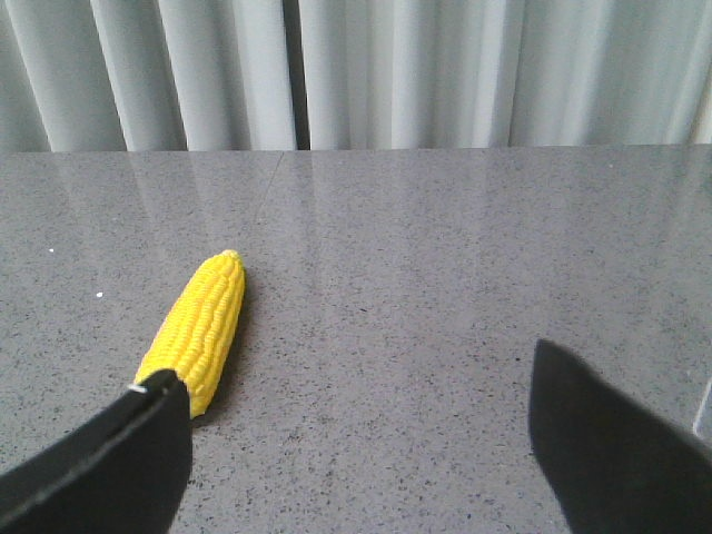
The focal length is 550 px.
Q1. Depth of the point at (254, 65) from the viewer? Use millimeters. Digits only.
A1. 710

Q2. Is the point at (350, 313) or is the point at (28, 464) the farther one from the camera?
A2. point at (350, 313)

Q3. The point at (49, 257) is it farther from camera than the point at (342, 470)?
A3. Yes.

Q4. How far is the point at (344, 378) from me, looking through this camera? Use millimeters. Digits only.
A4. 383

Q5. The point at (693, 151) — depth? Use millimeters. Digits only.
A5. 709

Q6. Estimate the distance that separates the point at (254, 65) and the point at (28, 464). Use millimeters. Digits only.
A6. 693

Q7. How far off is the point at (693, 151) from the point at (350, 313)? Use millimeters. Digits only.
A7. 542

